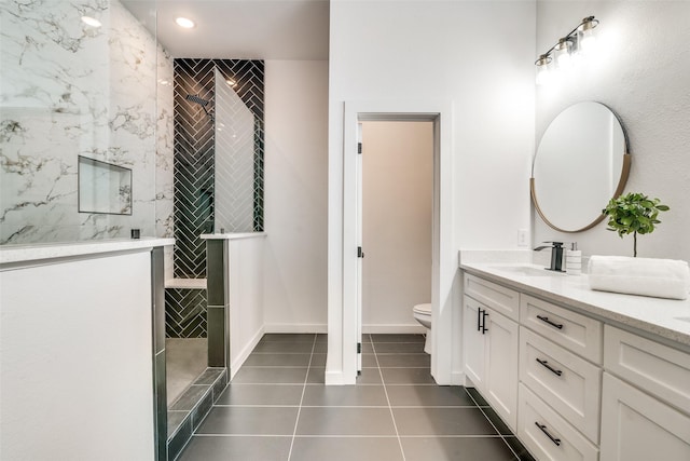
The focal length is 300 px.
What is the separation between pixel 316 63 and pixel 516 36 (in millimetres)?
1856

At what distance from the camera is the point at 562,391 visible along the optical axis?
3.90 feet

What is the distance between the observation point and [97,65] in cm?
140

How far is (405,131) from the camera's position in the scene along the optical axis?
3146mm

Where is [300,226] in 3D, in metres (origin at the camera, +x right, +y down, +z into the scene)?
(-0.47, -0.05, 3.19)

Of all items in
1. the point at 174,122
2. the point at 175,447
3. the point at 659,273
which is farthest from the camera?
the point at 174,122

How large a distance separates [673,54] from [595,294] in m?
1.15

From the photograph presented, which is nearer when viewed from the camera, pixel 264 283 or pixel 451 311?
pixel 451 311

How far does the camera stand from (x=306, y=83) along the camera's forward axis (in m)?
3.15

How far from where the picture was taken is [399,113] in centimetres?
218

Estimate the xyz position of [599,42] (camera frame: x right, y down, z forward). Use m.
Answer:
(1.46, -1.07, 1.72)

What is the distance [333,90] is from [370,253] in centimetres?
165

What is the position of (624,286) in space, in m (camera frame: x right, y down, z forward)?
(1.10, 0.22, 1.18)

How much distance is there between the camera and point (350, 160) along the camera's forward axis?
7.04 ft

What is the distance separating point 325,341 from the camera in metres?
2.96

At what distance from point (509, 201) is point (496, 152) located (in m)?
0.37

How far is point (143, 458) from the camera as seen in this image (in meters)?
1.21

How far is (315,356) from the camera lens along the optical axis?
8.55ft

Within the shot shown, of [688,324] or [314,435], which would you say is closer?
[688,324]

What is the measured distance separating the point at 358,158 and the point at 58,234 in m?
1.68

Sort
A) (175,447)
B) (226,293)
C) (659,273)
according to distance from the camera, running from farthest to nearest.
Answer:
1. (226,293)
2. (175,447)
3. (659,273)

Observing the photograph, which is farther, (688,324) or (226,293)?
(226,293)

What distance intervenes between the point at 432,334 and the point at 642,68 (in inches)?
75.6
